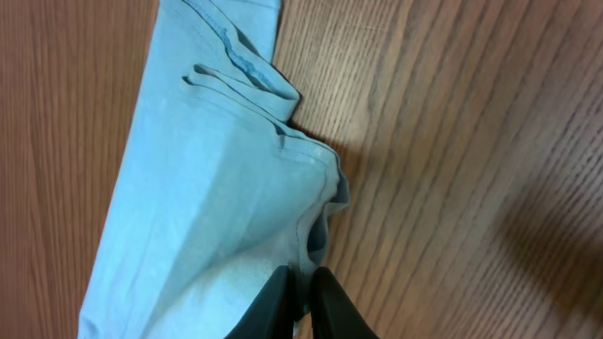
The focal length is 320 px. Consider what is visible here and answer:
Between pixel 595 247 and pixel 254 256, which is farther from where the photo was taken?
pixel 254 256

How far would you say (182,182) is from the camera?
9.76 inches

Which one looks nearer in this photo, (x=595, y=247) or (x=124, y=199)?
(x=595, y=247)

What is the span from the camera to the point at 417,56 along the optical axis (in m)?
0.179

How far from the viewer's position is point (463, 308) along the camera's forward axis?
0.210 m

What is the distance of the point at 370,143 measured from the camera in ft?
0.657

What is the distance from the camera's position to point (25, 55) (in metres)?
0.272

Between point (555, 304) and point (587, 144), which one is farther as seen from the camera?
point (555, 304)

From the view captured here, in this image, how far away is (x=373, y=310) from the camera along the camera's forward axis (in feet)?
0.758

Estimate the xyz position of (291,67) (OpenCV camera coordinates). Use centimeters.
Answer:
(-0.6, -6.6, 20.3)

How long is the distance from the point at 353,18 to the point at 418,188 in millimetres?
111

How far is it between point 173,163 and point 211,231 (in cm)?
6.1

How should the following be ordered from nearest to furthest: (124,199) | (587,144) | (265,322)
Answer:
1. (265,322)
2. (587,144)
3. (124,199)

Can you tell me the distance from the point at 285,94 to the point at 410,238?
0.125 m

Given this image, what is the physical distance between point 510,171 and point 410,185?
0.056 metres

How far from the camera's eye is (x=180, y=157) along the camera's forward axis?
24.3cm

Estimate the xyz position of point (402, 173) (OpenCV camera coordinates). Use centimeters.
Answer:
(6.4, 0.3, 19.9)

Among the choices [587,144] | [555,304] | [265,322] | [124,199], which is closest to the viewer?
[265,322]

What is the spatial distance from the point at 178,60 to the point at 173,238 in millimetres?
143

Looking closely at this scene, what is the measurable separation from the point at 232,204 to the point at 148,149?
0.083 meters

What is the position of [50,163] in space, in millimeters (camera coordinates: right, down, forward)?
(-240, -6, 298)

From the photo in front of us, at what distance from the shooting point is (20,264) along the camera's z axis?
358mm

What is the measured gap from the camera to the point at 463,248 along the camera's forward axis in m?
0.200
